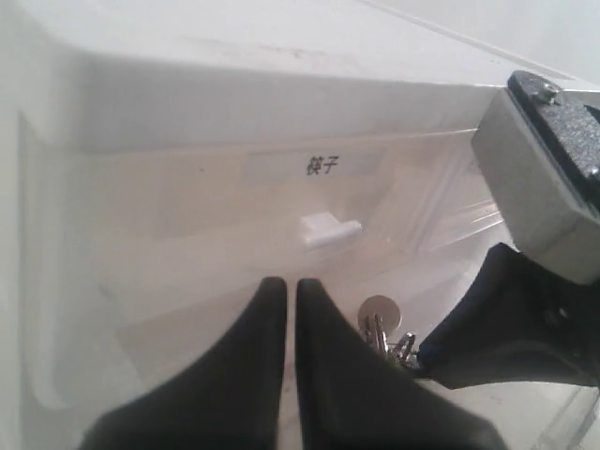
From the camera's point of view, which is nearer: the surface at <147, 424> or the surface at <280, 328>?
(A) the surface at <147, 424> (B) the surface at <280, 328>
A
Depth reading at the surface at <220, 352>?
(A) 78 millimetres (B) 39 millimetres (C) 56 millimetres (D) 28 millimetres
A
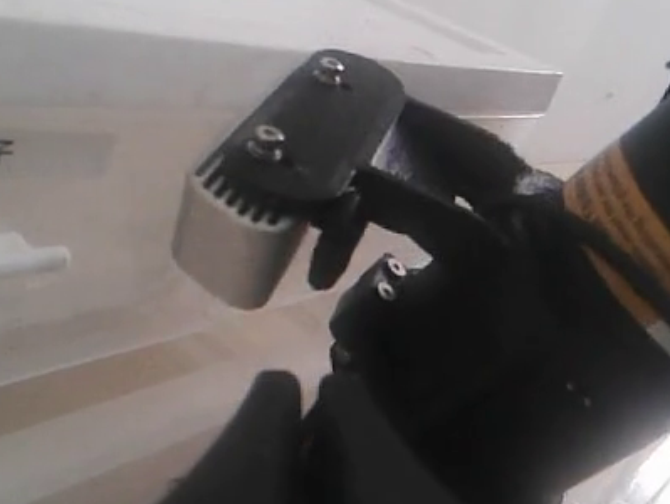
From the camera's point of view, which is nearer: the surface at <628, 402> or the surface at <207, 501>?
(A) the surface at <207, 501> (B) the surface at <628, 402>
A
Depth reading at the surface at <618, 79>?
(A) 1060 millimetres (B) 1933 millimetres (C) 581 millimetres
A
